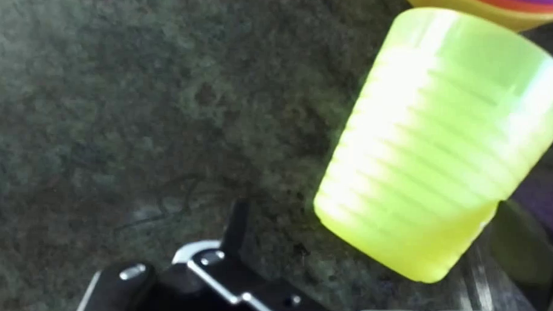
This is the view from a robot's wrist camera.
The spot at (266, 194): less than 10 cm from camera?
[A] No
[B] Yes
A
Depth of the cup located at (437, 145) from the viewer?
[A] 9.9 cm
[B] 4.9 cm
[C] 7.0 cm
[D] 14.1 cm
D
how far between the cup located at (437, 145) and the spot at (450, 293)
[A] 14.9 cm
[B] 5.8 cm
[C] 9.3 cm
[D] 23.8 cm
C
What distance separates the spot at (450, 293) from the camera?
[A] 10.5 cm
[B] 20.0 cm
B
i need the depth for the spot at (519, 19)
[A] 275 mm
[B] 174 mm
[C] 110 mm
B
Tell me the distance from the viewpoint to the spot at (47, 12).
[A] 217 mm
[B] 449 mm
A
